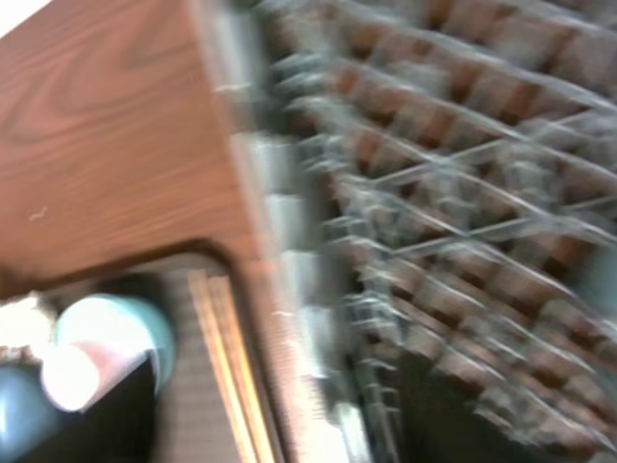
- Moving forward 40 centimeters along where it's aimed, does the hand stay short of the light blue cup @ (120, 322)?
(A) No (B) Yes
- (A)
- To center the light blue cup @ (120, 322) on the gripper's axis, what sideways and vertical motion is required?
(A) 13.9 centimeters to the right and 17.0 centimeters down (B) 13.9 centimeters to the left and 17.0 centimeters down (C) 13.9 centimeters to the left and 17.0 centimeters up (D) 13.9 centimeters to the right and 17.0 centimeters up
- (B)
